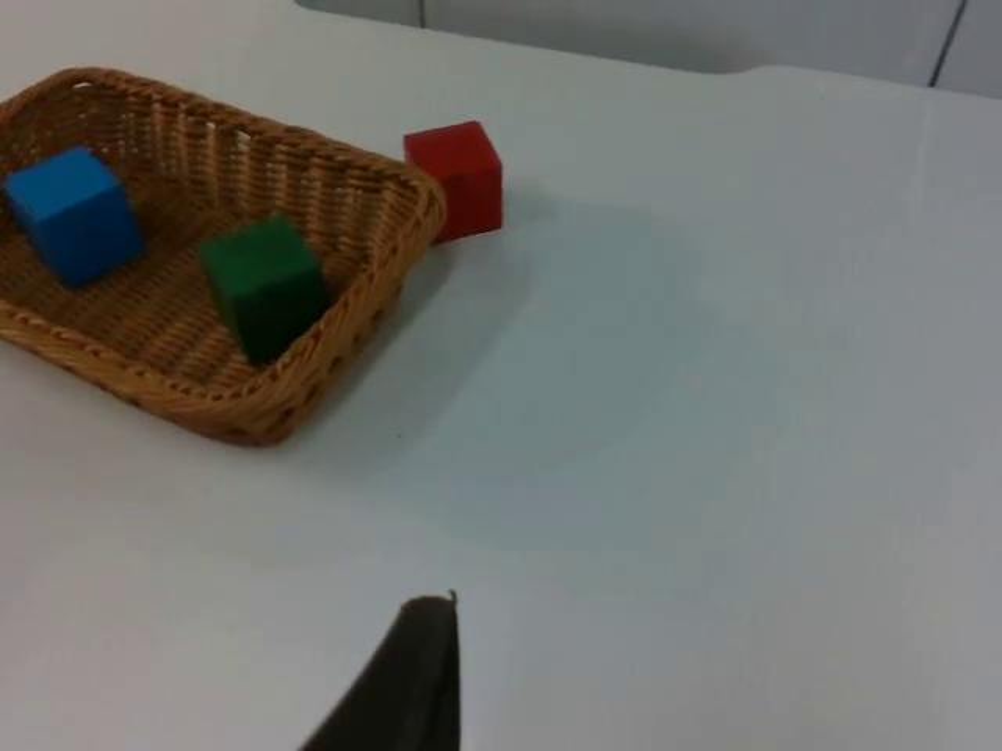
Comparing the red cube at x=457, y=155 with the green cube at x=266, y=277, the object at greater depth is the red cube.
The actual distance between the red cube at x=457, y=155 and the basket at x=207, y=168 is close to 15.7 cm.
